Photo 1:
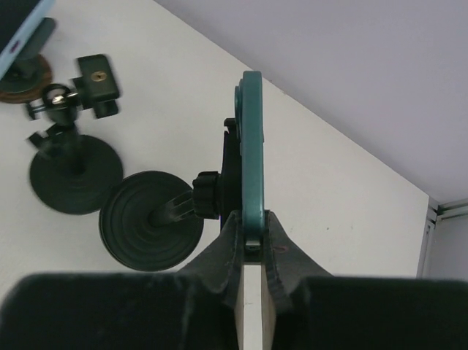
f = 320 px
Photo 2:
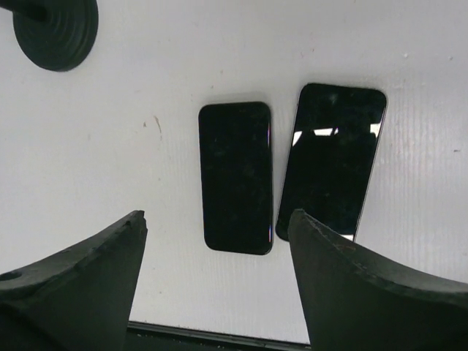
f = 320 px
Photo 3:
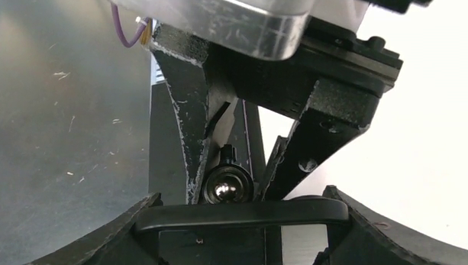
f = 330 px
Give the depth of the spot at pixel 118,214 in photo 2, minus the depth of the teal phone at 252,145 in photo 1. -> 24.0 cm
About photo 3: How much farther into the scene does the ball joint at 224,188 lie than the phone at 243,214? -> roughly 7.7 cm
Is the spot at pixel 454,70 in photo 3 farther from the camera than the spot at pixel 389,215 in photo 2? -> yep
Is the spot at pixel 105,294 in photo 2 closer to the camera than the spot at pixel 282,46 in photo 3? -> nope
